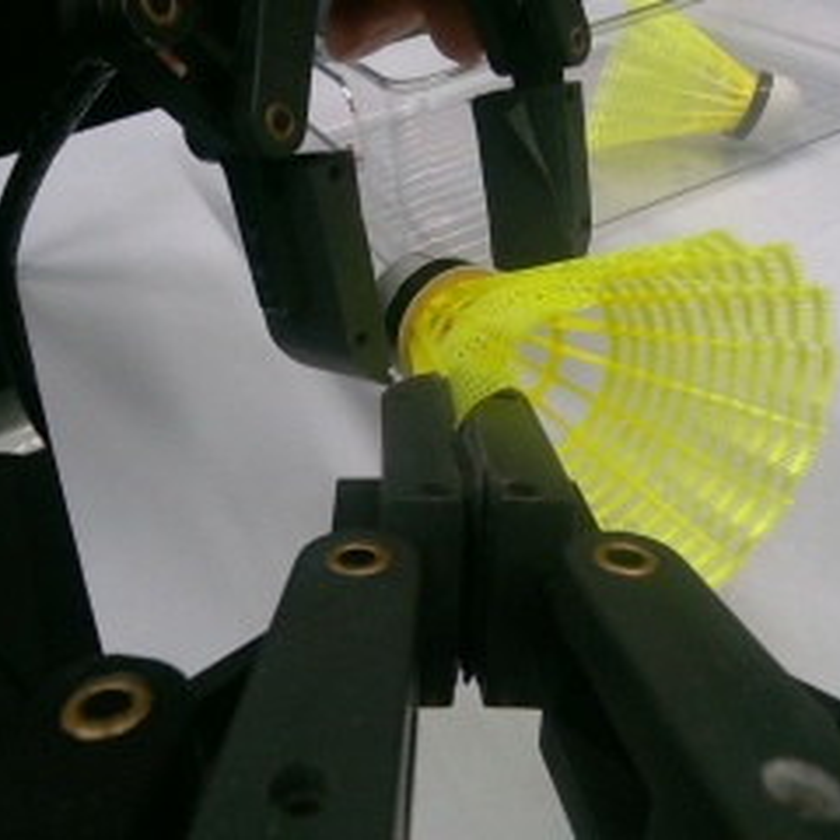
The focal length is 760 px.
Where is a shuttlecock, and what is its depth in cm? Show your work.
Pixel: (673, 92)
Edges: (601, 81), (775, 74)
Size in pixels = sqrt((775 - 601)^2 + (81 - 74)^2) = 174 px
Physical size ≈ 6.8 cm
Depth = focal length * physical size / size in pixels = 760 * 6.8 / 174 = 29.7 cm
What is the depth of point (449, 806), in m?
0.151
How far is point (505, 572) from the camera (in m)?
0.076
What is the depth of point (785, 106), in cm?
29.9
